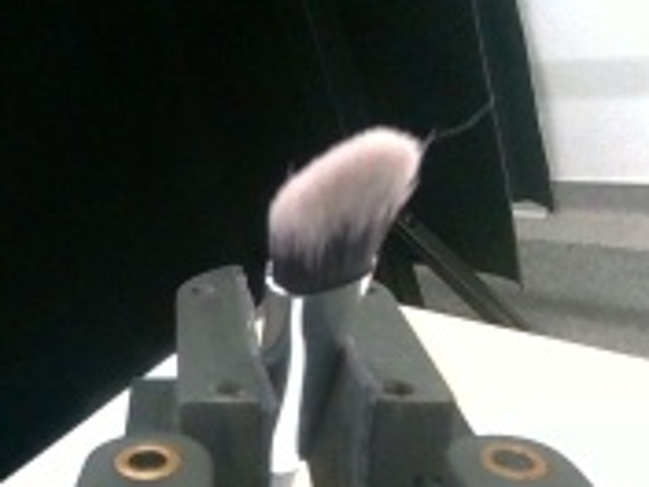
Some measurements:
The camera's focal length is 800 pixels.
Query: Which one is deeper in the image, point (94, 134) or the brush located at (344, 204)?
Result: Point (94, 134)
Query: Along the viewing direction, how far away is point (212, 389)?
Result: Approx. 0.08 metres
Query: Tell me which of point (193, 153) and point (543, 263) is more distant from the lens.
Result: Point (543, 263)
